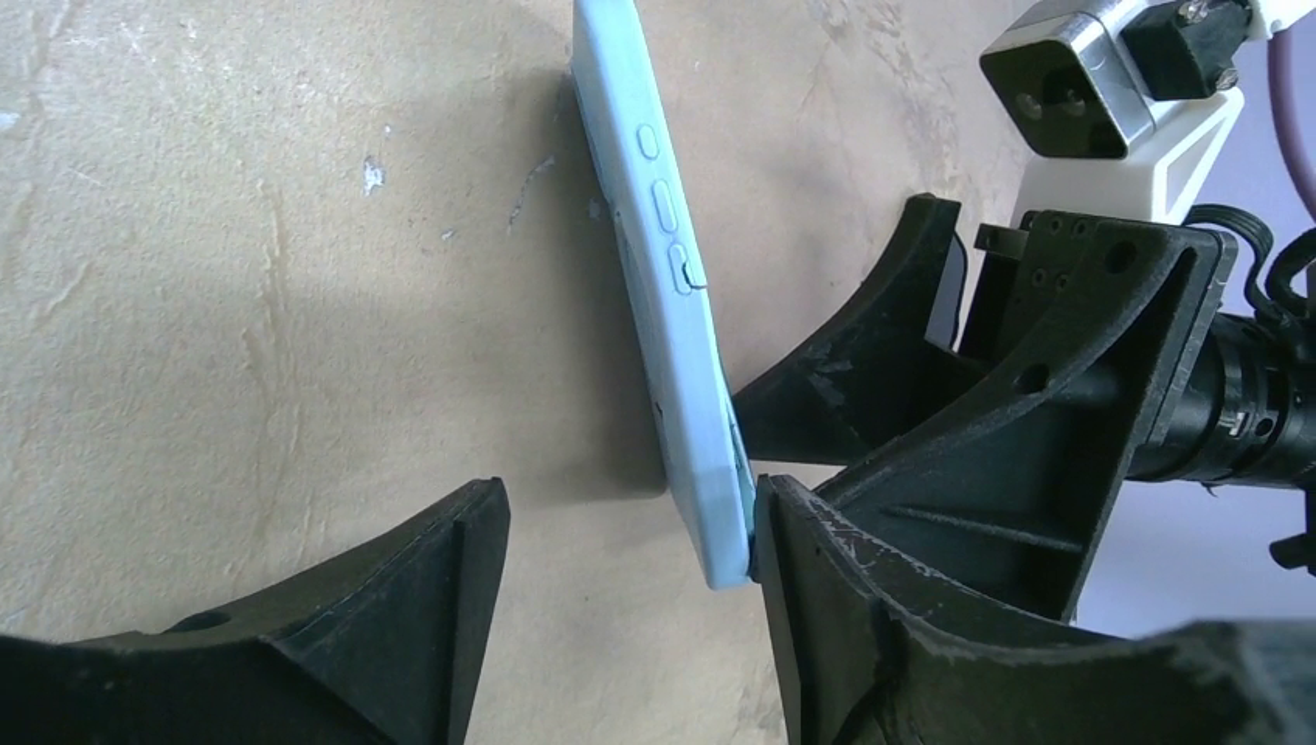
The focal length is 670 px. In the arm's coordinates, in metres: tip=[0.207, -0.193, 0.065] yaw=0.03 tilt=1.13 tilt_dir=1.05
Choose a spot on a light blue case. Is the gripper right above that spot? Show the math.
Light blue case: at (709, 480)
Going straight down, the gripper lands at: (490, 474)
Gap right in the picture ≈ 0.021 m
Gap up in the picture ≈ 0.000 m
Picture right, in the arm's axes = (cos(yaw), sin(yaw)) = (cos(0.03), sin(0.03)) = (1.000, 0.030)
Picture up, in the arm's axes = (-sin(yaw), cos(yaw)) = (-0.030, 1.000)
Move = gap right · picture right + gap up · picture up = 0.021 · (1.000, 0.030) + 0.000 · (-0.030, 1.000) = (0.021, 0.001) m
Goal = tip + move = (0.207, -0.193) + (0.021, 0.001) = (0.228, -0.192) m
Distance to move = √(0.021² + 0.001²) = 0.021 m
Lined up (within 0.02 m)? 0.021 ≥ 0.02, so no
